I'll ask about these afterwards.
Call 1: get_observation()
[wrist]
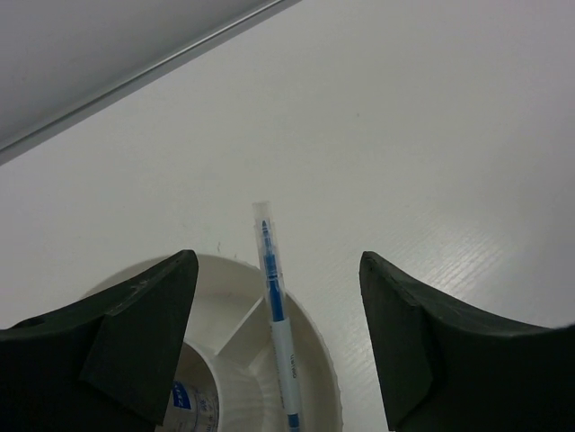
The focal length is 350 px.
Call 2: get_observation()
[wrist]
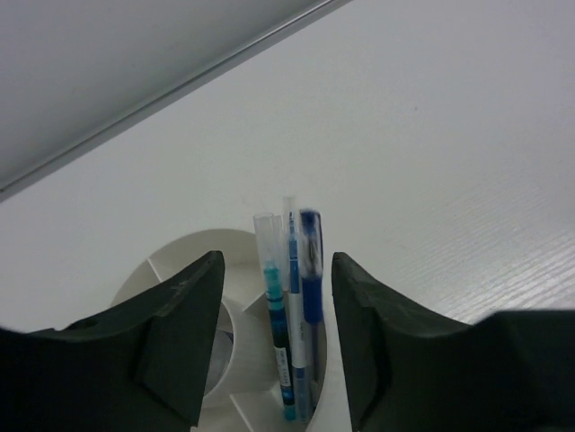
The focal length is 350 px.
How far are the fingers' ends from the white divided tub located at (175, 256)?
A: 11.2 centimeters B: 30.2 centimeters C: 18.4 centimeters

A: 11.2 centimeters

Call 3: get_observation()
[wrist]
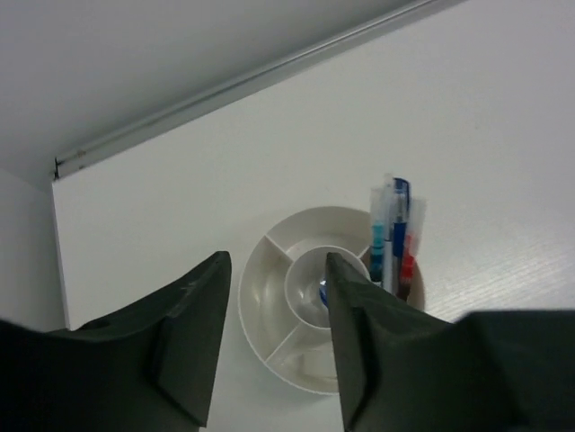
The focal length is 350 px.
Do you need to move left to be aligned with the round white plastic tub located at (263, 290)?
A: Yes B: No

A: Yes

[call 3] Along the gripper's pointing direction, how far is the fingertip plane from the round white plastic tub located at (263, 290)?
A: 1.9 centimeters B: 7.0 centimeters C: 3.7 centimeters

B: 7.0 centimeters

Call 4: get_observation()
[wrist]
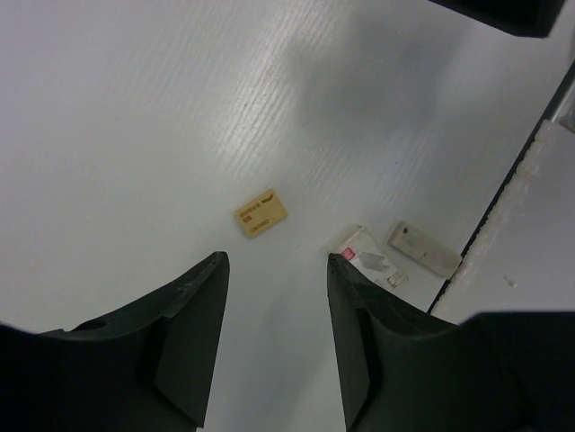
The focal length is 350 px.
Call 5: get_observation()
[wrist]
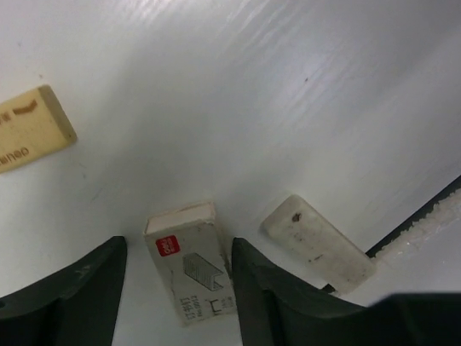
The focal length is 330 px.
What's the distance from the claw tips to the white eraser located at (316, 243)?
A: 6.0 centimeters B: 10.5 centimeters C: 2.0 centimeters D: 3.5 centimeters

A: 6.0 centimeters

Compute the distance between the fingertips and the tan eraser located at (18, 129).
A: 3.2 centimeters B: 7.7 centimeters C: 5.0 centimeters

B: 7.7 centimeters

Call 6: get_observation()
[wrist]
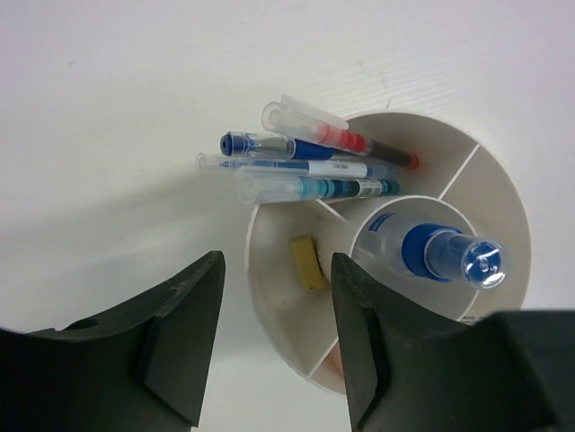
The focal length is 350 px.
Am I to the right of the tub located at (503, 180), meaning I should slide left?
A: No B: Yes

A: No

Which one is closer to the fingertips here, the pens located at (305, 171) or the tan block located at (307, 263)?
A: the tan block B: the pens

B: the pens

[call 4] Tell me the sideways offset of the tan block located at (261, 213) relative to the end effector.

1.3 centimeters left

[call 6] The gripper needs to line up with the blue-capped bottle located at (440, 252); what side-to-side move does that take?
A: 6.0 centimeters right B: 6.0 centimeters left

A: 6.0 centimeters right

